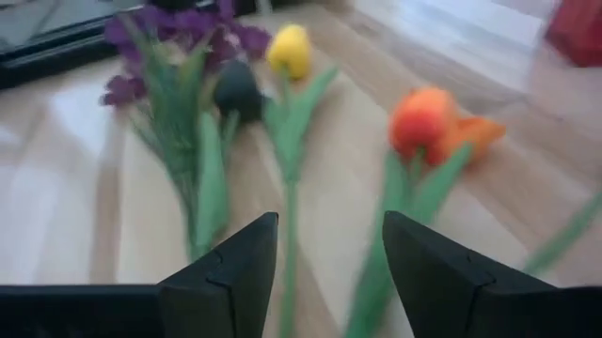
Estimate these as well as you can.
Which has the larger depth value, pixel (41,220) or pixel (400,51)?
Pixel (400,51), by depth.
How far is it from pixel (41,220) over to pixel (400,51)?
Around 11in, point to point.
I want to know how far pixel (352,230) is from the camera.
Pixel (352,230) sits about 6in away.
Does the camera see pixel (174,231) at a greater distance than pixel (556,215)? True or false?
true
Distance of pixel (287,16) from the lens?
Depth: 14in.
